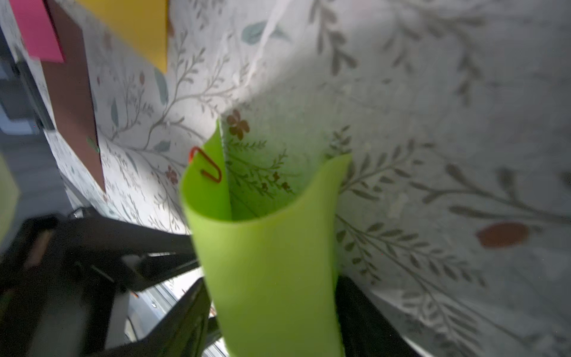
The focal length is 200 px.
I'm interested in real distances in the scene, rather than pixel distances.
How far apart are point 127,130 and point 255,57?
0.156m

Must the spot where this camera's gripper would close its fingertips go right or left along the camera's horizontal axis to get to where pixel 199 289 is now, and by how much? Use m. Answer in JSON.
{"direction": "left", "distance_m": 0.032}

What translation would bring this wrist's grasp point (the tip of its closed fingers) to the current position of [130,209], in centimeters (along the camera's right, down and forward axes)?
(-18.3, -1.1, 15.4)

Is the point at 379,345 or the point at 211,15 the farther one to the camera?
the point at 211,15

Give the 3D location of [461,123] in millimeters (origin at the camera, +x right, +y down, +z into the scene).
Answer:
(50, -13, 54)

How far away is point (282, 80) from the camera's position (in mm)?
79

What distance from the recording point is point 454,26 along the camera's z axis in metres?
0.049

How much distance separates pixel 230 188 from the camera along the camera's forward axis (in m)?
0.120

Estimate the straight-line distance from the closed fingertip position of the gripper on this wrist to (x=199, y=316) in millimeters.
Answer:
35

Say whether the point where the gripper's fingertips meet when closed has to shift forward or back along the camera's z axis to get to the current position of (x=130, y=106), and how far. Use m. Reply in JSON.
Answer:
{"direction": "forward", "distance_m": 0.065}

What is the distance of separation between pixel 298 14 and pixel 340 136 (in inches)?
1.63

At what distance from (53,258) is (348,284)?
0.137m

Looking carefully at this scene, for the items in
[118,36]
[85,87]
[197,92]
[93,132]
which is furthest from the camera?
[93,132]

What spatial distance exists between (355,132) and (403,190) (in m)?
0.024

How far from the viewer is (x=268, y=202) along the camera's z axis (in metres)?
0.105

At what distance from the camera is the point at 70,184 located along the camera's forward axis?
0.436 metres

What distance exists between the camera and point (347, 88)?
0.067 metres

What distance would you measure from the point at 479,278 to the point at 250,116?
0.099m

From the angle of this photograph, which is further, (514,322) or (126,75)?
(126,75)

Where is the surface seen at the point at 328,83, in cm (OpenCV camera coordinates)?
(1.8, -3.0, 7.0)

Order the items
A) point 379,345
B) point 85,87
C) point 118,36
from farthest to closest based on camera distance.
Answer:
1. point 85,87
2. point 118,36
3. point 379,345

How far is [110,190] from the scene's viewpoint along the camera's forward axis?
0.891ft

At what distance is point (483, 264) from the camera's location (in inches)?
2.39

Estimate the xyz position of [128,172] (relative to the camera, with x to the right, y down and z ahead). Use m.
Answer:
(-0.156, -0.003, 0.210)

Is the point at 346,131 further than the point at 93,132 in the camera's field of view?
No

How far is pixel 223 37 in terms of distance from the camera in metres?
0.088

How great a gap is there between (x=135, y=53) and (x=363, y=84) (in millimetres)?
147
